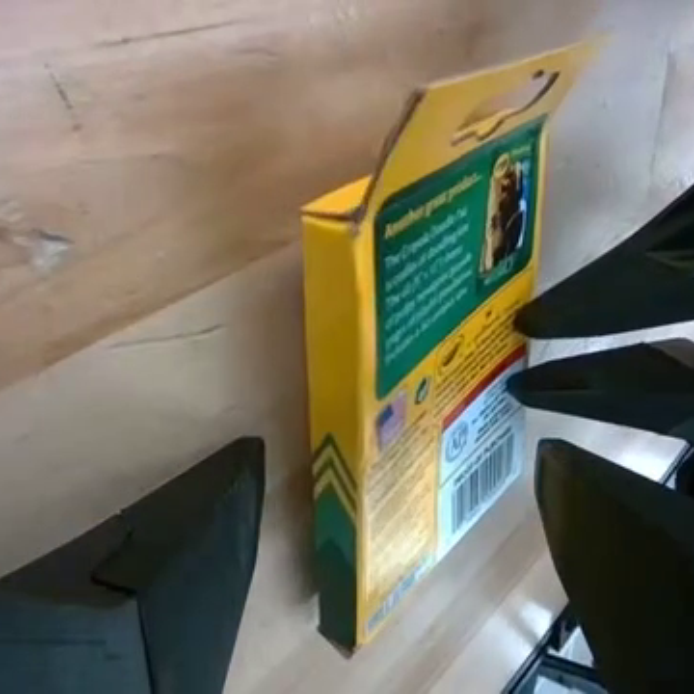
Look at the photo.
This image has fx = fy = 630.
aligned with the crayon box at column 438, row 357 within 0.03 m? Yep
